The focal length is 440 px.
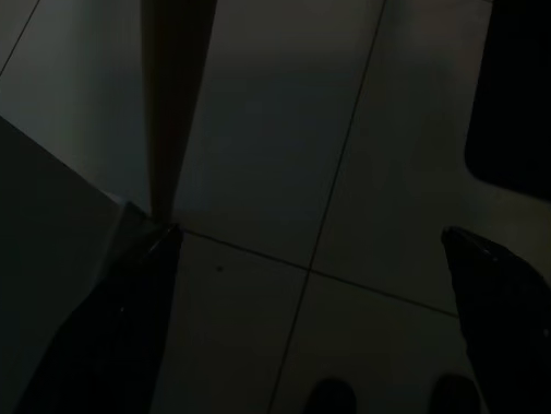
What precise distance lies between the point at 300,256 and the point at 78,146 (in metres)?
0.415

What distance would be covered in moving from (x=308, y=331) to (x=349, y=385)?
9.8 centimetres

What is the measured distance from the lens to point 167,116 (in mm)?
366

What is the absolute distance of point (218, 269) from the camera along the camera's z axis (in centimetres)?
67.7

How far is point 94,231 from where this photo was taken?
0.543m

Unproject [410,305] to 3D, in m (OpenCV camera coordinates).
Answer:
(0.211, 0.153, 0.680)

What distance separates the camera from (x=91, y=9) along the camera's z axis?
0.790m

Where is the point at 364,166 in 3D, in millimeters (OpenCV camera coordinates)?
(150, -67, 726)

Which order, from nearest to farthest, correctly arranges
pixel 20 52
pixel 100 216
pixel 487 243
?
pixel 487 243
pixel 100 216
pixel 20 52

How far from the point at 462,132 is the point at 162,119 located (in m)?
0.570

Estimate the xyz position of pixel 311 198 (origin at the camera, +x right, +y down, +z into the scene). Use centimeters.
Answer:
(5.9, -1.4, 70.8)

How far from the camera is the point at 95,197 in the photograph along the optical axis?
515mm

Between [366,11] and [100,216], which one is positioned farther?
[366,11]

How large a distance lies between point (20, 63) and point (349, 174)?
0.619 metres

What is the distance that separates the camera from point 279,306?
0.671m

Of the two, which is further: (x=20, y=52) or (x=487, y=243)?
(x=20, y=52)

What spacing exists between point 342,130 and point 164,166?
0.370 m

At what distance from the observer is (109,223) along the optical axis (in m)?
0.574

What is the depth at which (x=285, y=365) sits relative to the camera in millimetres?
655

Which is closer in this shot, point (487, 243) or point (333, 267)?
point (487, 243)

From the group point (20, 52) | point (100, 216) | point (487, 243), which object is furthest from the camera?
point (20, 52)

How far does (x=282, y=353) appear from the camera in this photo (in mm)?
658

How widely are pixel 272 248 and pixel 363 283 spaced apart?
0.502 feet
